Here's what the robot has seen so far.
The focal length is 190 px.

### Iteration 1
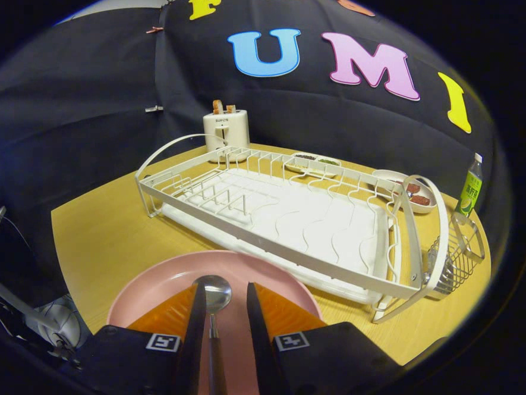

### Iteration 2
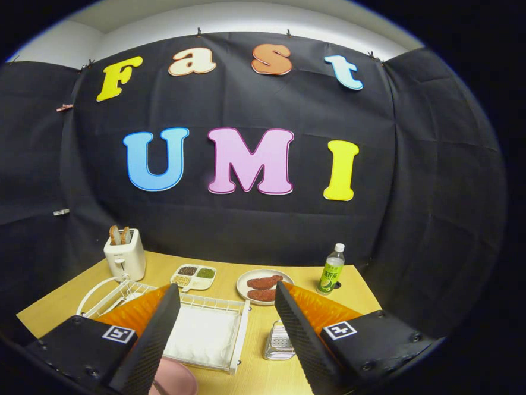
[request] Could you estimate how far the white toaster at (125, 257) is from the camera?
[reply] ~50.8 centimeters
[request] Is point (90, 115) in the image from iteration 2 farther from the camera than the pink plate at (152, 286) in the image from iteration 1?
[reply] Yes
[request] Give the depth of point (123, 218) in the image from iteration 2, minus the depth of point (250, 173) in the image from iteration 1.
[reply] 32.4 centimeters
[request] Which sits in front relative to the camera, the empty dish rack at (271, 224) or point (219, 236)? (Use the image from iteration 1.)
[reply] Point (219, 236)
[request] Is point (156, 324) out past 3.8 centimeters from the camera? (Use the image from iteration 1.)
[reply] Yes
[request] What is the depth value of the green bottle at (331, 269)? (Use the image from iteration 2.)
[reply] ~54.8 centimeters
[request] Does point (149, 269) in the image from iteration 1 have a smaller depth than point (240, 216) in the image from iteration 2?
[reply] Yes
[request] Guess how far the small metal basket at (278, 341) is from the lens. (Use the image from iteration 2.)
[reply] ~32.2 centimeters
